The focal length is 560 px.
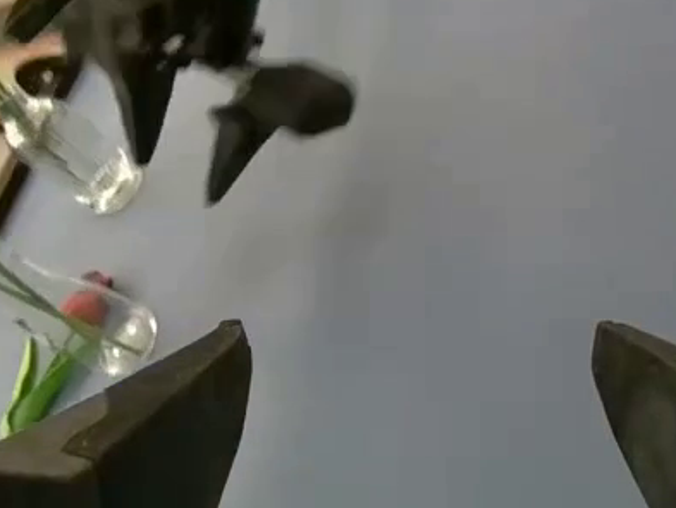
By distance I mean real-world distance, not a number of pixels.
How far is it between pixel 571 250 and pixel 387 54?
247 millimetres

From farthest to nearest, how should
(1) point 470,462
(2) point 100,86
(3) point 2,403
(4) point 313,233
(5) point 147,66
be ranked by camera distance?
(2) point 100,86, (3) point 2,403, (4) point 313,233, (5) point 147,66, (1) point 470,462

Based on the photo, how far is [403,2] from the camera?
50.1cm

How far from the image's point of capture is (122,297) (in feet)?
1.526

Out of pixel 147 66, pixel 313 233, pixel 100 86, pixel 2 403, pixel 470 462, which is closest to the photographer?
pixel 470 462

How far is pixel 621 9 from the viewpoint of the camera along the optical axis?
0.398 m

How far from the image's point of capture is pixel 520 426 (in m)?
0.293

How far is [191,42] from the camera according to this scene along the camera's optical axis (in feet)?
0.985

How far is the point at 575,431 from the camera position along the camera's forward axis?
0.921 ft

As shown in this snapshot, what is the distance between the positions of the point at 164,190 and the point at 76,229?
100mm

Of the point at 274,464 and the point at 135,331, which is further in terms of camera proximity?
the point at 135,331

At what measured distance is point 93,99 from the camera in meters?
0.640

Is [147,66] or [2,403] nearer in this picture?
[147,66]

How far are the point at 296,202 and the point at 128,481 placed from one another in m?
0.380

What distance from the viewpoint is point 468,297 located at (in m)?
0.340

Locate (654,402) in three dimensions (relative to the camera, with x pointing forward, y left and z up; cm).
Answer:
(8.4, -5.0, -2.3)

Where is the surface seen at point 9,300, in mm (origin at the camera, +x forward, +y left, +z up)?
(359, 204, -29)

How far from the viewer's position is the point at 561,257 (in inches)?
12.88

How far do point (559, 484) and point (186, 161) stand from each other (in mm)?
405

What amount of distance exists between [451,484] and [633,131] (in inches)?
9.70

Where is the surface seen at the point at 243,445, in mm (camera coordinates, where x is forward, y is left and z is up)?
(358, 59, -121)

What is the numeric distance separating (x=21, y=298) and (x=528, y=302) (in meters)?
0.315

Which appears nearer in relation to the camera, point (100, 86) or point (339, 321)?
point (339, 321)
